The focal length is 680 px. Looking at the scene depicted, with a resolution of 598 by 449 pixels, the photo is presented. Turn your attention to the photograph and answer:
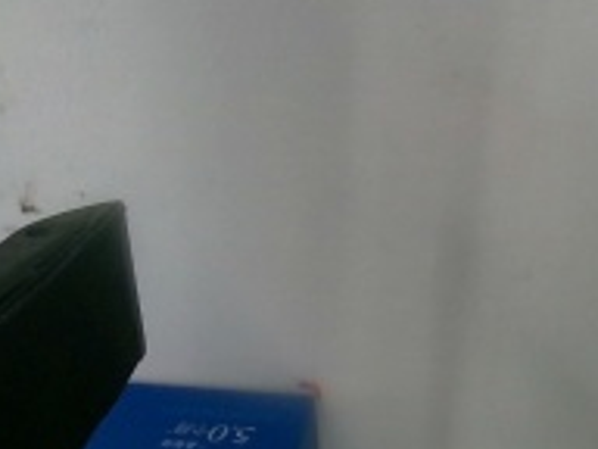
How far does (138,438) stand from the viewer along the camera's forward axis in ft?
0.91

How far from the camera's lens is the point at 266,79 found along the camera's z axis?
247mm

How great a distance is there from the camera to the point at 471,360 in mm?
272

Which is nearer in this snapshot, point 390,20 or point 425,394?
point 390,20

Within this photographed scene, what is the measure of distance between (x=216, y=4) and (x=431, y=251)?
0.12 meters

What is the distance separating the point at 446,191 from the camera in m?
0.25

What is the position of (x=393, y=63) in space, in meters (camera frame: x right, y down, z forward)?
(0.034, -0.057, 0.235)

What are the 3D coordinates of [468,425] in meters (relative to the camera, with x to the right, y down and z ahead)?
(0.073, 0.086, 0.285)

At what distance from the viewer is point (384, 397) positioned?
0.29m

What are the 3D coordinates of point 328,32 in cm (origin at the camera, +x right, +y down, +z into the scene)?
(1.1, -6.7, 23.6)

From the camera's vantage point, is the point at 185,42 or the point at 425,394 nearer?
the point at 185,42

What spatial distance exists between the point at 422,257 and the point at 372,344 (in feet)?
0.15

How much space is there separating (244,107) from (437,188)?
7.7cm

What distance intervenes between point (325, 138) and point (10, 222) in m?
0.14

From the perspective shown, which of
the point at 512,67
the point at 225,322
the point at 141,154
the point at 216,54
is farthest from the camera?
the point at 225,322

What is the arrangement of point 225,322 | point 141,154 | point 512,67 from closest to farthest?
point 512,67 → point 141,154 → point 225,322

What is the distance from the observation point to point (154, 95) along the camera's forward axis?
0.850 ft

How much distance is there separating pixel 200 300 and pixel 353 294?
2.51 inches

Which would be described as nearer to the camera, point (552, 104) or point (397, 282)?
point (552, 104)

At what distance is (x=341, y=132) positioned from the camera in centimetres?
24.9

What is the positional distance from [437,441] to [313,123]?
148 mm

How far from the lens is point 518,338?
0.26 metres

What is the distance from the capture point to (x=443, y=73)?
0.23 metres
